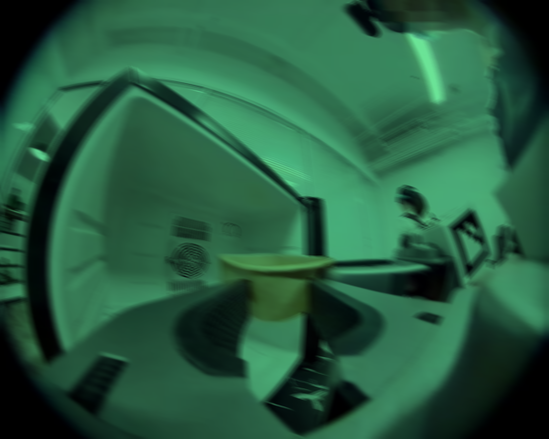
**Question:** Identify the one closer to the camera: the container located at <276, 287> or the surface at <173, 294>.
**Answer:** container located at <276, 287>

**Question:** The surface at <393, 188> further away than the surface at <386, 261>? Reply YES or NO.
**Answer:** YES

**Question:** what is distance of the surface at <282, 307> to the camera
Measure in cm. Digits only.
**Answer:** 8.9

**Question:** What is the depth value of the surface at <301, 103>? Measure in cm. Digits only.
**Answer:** 149.6

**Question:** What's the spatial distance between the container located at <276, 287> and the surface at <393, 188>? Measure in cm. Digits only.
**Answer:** 336.2

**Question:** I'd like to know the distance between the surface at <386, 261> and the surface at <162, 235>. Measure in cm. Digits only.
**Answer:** 39.3

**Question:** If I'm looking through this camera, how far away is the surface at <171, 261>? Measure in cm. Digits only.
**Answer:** 22.3

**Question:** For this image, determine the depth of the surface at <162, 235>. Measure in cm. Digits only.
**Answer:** 21.9

